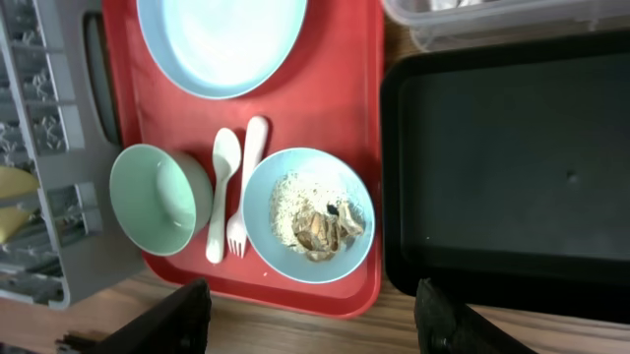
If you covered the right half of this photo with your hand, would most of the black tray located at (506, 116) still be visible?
no
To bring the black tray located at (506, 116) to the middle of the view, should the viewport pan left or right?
right
